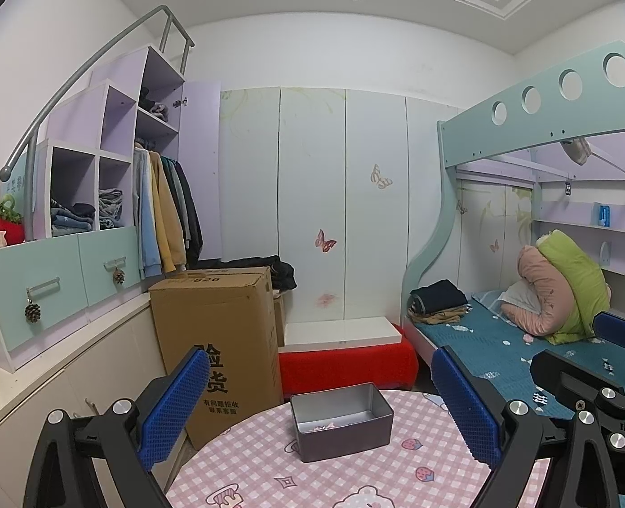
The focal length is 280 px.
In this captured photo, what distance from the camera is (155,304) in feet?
3.035

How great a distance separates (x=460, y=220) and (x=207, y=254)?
1636 mm

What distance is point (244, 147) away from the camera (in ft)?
5.142

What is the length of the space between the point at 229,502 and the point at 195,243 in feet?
4.445

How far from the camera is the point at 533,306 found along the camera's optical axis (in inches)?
46.80

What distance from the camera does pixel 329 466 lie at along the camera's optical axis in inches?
12.55

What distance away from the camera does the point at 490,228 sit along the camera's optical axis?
1.689m

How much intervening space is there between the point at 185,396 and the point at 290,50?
1994mm

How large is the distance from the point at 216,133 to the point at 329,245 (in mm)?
969

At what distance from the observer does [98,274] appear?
75.3 centimetres

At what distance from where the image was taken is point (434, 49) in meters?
1.517

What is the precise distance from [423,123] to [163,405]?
1.938 m

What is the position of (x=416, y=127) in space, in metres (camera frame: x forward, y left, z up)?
(1.596, -0.669, 0.837)

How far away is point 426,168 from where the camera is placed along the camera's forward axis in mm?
1632

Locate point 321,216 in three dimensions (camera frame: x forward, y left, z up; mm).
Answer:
(1653, -50, 224)

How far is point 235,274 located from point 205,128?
964mm

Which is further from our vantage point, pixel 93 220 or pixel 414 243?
pixel 414 243

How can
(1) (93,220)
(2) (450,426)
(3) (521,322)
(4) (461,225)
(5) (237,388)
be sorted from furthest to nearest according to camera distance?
1. (4) (461,225)
2. (3) (521,322)
3. (5) (237,388)
4. (1) (93,220)
5. (2) (450,426)

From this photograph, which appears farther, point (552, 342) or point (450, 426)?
point (552, 342)

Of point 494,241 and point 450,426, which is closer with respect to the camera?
point 450,426

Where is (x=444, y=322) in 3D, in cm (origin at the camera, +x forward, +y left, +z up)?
(145.4, -76.8, -38.9)

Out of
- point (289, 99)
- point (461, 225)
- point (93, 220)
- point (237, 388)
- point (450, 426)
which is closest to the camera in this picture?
point (450, 426)

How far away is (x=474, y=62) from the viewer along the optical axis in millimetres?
1535
